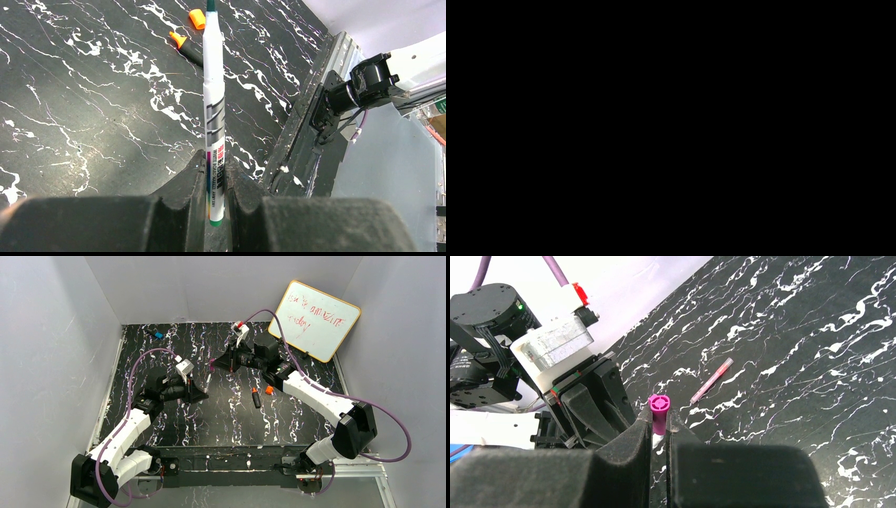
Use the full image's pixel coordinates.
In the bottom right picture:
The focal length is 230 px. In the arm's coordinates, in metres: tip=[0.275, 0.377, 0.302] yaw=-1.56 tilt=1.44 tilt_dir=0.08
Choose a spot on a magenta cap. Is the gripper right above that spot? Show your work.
Magenta cap: pixel (659, 408)
Spot straight below the gripper: (661, 411)
Error right in the image ≈ 0.007 m
Error up in the image ≈ -0.006 m
Image right, in the arm's axes = (cos(yaw), sin(yaw)) = (cos(-1.56), sin(-1.56)) = (0.011, -1.000)
Image up, in the arm's axes = (-sin(yaw), cos(yaw)) = (1.000, 0.011)
Move = error right · image right + error up · image up = 0.007 · (0.011, -1.000) + (-0.006) · (1.000, 0.011) = (-0.006, -0.007) m
Goal = tip + move = (0.275, 0.377) + (-0.006, -0.007) = (0.269, 0.370) m
Length of the move = √((-0.006)² + (-0.007)²) = 0.009 m
Lined up (within 0.02 m)? 0.009 < 0.02, so yes
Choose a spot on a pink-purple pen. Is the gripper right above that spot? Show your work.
Pink-purple pen: pixel (711, 381)
Spot straight below the gripper: (661, 411)
Error right in the image ≈ -0.045 m (measured parallel to the ground, though from here the point appears right of the landing spot)
Error up in the image ≈ 0.183 m
Image right, in the arm's axes = (cos(yaw), sin(yaw)) = (cos(-1.56), sin(-1.56)) = (0.011, -1.000)
Image up, in the arm's axes = (-sin(yaw), cos(yaw)) = (1.000, 0.011)
Move = error right · image right + error up · image up = -0.045 · (0.011, -1.000) + 0.183 · (1.000, 0.011) = (0.183, 0.047) m
Goal = tip + move = (0.275, 0.377) + (0.183, 0.047) = (0.458, 0.424) m
Length of the move = √(0.183² + 0.047²) = 0.189 m
Lined up (within 0.02 m)? 0.189 ≥ 0.02, so no
